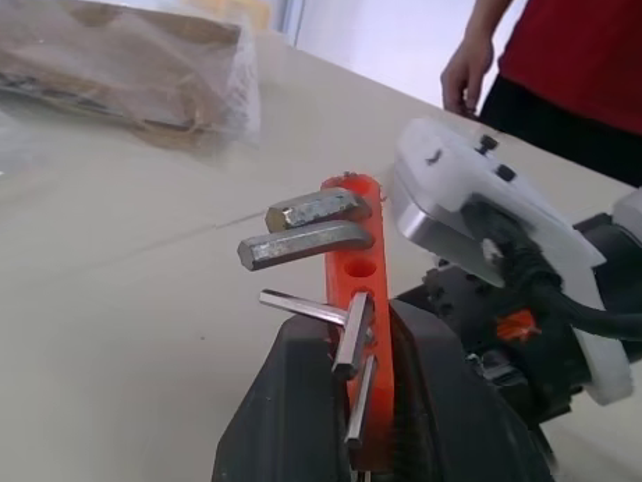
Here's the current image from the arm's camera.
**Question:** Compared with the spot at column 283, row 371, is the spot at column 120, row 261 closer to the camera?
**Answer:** No.

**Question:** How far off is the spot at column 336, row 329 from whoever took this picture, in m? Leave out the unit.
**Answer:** 0.086

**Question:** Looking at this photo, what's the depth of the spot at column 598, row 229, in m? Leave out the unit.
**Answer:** 0.199

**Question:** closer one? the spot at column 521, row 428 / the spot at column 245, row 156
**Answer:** spot at column 521, row 428

